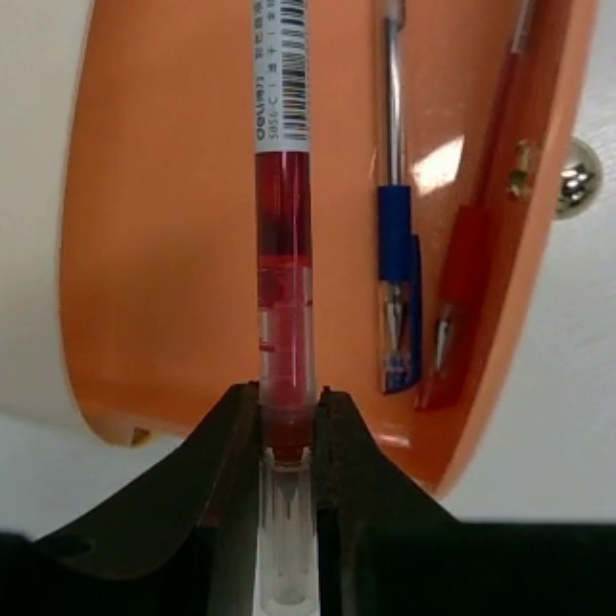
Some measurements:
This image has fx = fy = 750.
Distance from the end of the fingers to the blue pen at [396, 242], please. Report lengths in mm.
93 mm
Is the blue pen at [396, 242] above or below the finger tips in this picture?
above
